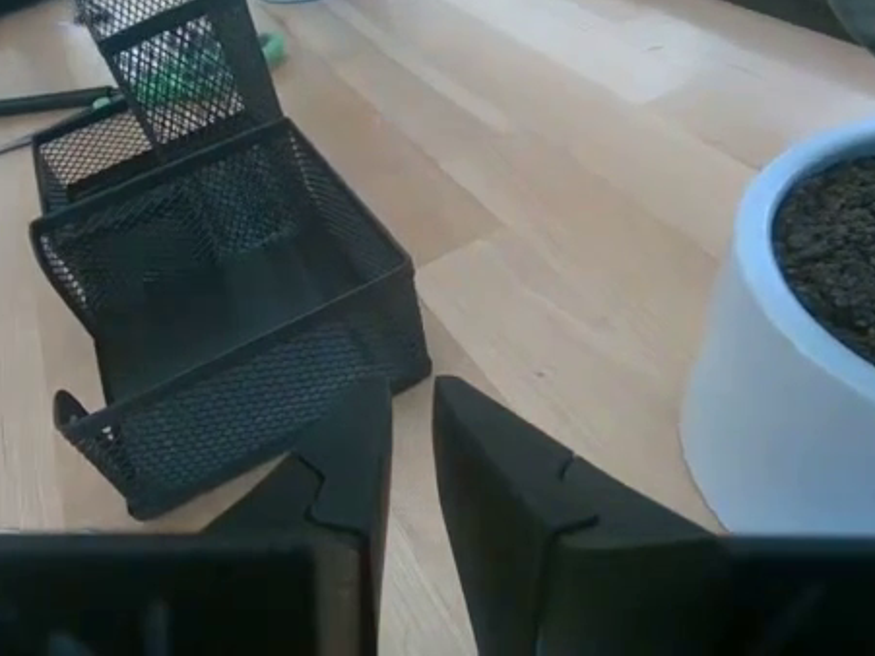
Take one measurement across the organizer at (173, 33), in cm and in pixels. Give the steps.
True size ≈ 5.8 cm
Edge pixels: (111, 67), (249, 14)
Size in pixels = √((249 - 111)² + (67 - 14)²) = 148 px
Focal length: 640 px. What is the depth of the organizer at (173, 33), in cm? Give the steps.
Distance = focal length × true size / size in pixels = 640 × 5.8 / 148 = 25.1 cm
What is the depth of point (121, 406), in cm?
16.9
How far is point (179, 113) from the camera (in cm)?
26.4
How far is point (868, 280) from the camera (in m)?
0.12
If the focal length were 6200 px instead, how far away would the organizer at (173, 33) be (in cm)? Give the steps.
Distance = focal length × true size / size in pixels = 6200 × 5.8 / 148 = 243.0 cm
